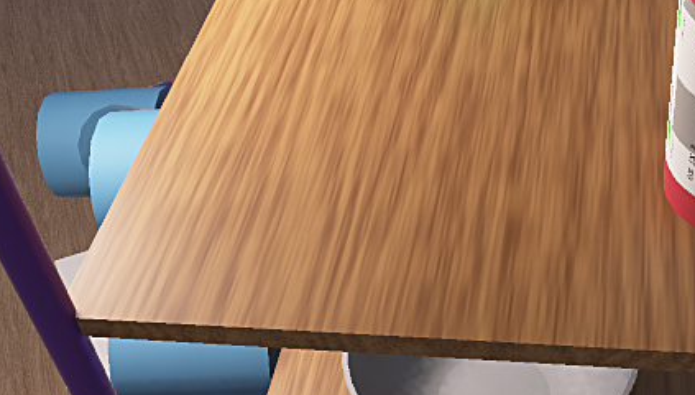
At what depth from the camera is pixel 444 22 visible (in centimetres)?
51.7

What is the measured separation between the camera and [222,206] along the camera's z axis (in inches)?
17.35

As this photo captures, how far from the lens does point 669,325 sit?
36.3cm

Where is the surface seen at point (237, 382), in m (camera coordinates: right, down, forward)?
(-0.071, 0.120, 0.710)

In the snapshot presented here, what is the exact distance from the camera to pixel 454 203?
0.423 meters

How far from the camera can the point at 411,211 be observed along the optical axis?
16.67 inches

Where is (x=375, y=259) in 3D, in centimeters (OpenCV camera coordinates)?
(1.1, 2.3, 40.7)

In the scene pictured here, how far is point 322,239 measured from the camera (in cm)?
41.9

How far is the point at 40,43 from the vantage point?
8.429 ft

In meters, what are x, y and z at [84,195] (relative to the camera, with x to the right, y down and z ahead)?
(-0.238, -0.001, 1.019)

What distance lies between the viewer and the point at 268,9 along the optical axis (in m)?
0.544

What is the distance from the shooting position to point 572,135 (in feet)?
1.456
